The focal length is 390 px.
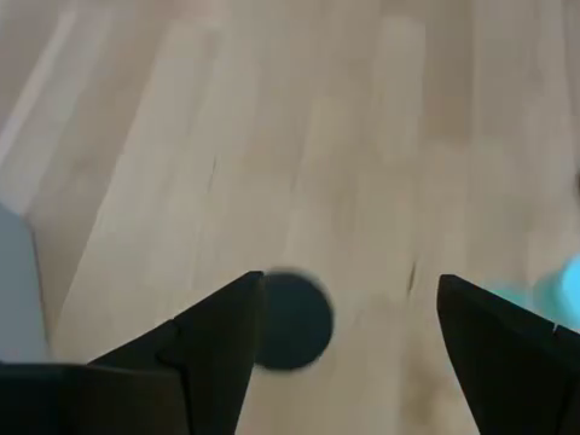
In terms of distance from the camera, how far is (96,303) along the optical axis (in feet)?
0.898

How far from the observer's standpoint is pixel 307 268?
0.941ft

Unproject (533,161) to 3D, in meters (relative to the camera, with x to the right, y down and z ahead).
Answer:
(0.211, -0.049, 0.325)

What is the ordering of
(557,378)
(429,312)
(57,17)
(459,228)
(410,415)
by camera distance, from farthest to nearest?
(57,17)
(459,228)
(429,312)
(410,415)
(557,378)

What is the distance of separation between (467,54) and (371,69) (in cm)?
9.7

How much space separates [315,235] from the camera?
29.6cm

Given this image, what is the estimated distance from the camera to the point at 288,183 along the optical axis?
0.310 m

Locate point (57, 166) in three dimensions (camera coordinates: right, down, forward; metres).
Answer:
(-0.178, -0.039, 0.309)

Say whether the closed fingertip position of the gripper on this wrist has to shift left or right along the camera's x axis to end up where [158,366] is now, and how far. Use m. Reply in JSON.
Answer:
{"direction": "left", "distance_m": 0.036}

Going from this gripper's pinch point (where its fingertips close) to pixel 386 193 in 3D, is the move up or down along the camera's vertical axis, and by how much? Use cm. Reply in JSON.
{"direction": "up", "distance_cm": 3.9}

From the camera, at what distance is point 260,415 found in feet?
0.827

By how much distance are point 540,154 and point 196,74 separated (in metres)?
0.308

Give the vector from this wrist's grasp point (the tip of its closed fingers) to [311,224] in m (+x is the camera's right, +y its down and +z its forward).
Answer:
(0.000, -0.015, 0.190)

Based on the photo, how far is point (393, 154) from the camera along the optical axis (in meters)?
0.323

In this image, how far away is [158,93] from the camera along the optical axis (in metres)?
0.335

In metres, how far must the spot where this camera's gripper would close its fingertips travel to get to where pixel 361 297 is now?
0.179

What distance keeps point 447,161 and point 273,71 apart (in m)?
0.169

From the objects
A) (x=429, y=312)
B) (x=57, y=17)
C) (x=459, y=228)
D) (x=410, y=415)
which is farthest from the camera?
(x=57, y=17)

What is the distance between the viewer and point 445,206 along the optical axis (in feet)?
1.010

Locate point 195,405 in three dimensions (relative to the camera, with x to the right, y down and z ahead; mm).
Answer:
(-15, 30, 63)

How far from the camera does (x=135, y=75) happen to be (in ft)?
1.118

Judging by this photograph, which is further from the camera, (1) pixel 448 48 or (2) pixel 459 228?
(1) pixel 448 48

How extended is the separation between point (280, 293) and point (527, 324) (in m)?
0.120

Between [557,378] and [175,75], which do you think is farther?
[175,75]

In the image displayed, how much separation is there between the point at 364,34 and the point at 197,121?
178 mm

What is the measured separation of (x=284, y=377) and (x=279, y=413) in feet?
0.073
